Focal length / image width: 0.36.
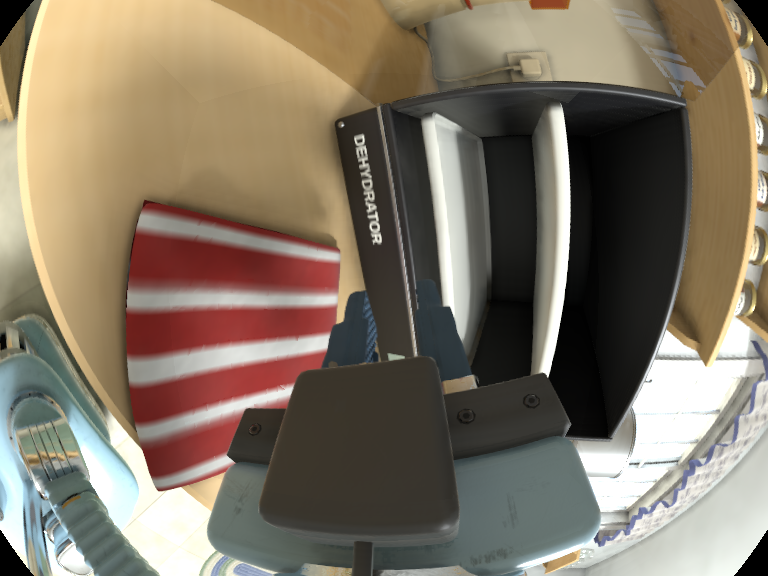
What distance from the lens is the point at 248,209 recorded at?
0.492 ft

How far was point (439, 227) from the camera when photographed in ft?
0.73

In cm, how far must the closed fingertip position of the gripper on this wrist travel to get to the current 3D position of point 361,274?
11.4

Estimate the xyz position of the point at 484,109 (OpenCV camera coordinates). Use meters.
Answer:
(0.089, -0.157, 0.194)

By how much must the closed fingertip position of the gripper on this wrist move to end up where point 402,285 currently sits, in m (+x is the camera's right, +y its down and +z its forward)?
(0.010, -0.013, 0.088)

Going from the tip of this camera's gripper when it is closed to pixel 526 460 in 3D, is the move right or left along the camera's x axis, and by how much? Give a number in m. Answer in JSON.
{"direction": "right", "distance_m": 0.025}

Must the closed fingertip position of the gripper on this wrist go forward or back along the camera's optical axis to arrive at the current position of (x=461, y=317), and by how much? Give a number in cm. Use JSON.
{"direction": "forward", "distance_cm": 16.5}

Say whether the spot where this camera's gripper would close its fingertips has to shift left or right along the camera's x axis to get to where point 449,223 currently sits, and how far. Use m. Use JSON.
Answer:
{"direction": "right", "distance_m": 0.057}

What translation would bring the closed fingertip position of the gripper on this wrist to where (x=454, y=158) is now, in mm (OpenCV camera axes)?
(71, -152, 112)

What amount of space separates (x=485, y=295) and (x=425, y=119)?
39.0 centimetres

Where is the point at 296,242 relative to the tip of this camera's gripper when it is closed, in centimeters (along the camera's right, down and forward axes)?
(-6.5, -4.1, 1.7)

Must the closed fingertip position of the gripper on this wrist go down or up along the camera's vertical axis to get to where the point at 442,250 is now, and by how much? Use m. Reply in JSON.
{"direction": "up", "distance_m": 0.042}

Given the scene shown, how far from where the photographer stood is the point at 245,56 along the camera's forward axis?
0.393ft

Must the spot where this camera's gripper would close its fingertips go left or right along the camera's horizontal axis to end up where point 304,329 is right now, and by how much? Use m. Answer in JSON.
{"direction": "left", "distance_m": 0.063}

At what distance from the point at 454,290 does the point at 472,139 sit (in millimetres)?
259

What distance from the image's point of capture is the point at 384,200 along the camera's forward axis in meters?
0.22

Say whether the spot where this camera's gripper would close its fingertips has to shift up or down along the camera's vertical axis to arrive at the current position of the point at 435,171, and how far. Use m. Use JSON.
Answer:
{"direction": "up", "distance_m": 0.103}

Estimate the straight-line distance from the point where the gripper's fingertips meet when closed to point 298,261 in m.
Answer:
0.07

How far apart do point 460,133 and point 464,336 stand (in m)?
0.26

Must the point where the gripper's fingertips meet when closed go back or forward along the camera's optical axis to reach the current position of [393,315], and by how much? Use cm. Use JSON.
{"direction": "forward", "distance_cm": 10.8}
